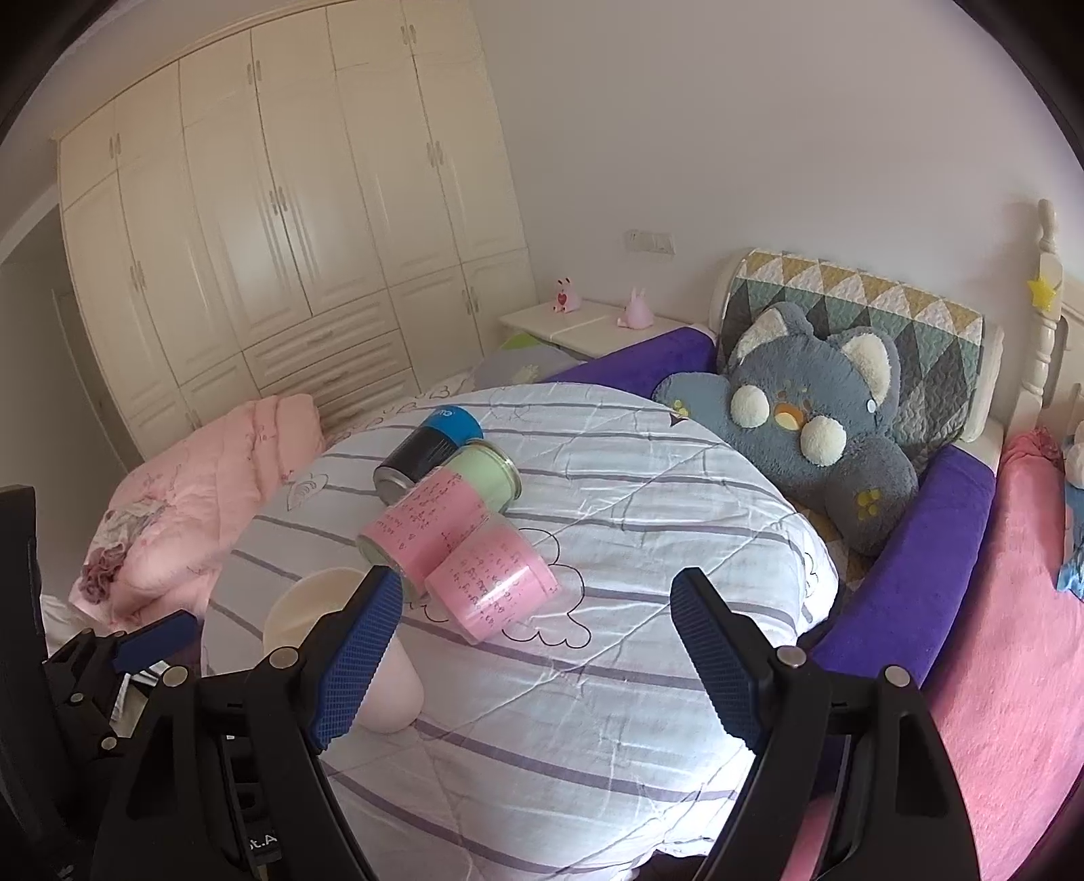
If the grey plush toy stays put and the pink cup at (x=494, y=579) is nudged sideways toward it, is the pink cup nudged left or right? right
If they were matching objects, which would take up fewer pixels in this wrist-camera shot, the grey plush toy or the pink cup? the grey plush toy
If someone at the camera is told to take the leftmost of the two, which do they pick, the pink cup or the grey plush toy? the pink cup
